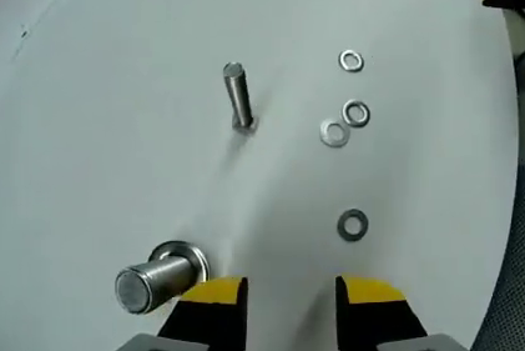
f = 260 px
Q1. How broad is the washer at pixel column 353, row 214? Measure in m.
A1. 0.020 metres

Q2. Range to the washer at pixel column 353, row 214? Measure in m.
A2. 0.155 metres

